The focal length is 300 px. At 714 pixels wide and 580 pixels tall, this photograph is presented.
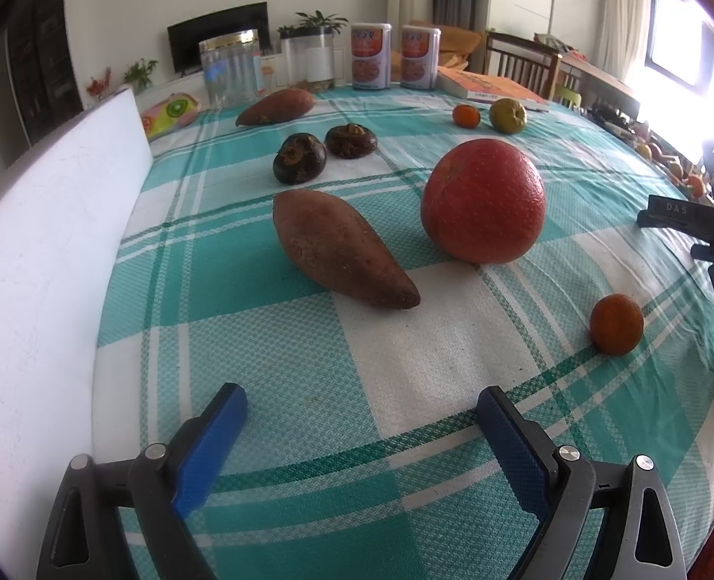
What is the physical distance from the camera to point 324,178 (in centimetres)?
21.8

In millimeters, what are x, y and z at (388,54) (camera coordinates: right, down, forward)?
(49, -374, 375)

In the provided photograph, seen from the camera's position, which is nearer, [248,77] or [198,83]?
[248,77]

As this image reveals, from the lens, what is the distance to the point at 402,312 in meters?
0.139

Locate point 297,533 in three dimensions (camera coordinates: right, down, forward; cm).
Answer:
(-2.1, 8.3, 7.9)

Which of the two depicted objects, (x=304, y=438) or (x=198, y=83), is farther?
(x=198, y=83)

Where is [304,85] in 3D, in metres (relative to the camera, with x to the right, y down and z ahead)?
(-0.083, -0.326, 0.401)

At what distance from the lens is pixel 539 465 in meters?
0.060

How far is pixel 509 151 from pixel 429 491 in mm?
150

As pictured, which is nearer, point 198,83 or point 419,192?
point 419,192

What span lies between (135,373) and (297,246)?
10.2cm

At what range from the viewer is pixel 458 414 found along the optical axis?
0.107m

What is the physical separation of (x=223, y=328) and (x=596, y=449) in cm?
18.1

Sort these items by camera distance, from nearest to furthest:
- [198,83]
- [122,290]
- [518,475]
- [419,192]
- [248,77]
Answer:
[518,475]
[122,290]
[419,192]
[248,77]
[198,83]

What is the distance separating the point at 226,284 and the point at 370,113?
28.6cm

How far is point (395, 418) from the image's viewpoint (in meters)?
0.107

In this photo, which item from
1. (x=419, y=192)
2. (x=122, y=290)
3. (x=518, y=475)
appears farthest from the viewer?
(x=419, y=192)

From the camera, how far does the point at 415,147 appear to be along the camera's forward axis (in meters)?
0.257

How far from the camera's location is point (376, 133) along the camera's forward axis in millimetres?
280

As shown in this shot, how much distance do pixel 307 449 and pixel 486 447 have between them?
0.222 ft

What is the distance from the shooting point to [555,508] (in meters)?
0.044

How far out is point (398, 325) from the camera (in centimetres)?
13.4

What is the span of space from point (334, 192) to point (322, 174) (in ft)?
0.098
